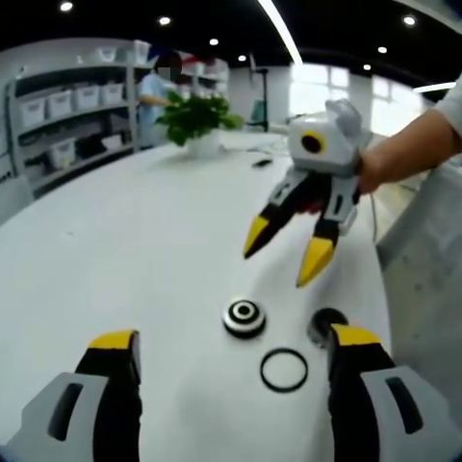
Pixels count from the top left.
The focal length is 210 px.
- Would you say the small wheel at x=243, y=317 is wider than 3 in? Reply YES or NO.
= NO.
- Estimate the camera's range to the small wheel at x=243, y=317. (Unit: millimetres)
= 186
